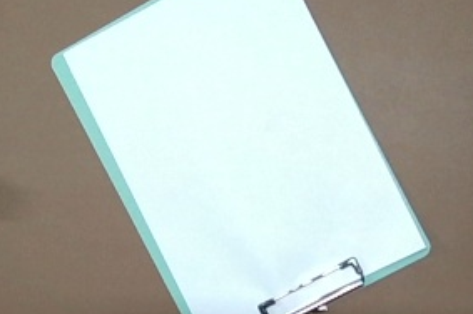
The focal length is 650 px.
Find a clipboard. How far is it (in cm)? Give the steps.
Location: (238, 144)
Endpoints: (128, 210), (351, 93)
Apparent size = sqrt((351 - 128)**2 + (210 - 93)**2) = 252 px
Real size ~ 22.1 cm
Depth = focal length * real size / apparent size = 650 * 22.1 / 252 = 57.0 cm
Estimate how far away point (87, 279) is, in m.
0.587
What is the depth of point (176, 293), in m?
0.578
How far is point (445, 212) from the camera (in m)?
0.554
